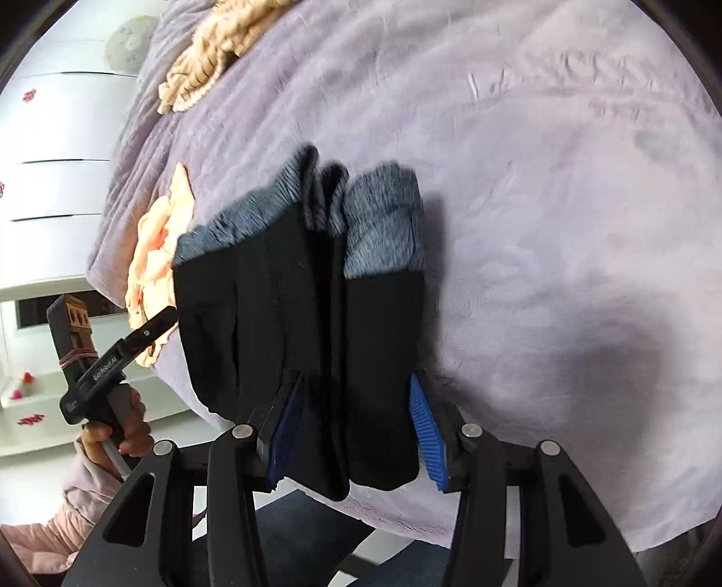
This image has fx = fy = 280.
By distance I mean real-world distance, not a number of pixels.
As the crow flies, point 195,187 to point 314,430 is 40 centimeters.
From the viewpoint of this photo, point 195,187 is 35 centimeters away.
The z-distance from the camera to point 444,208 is 14 centimeters.
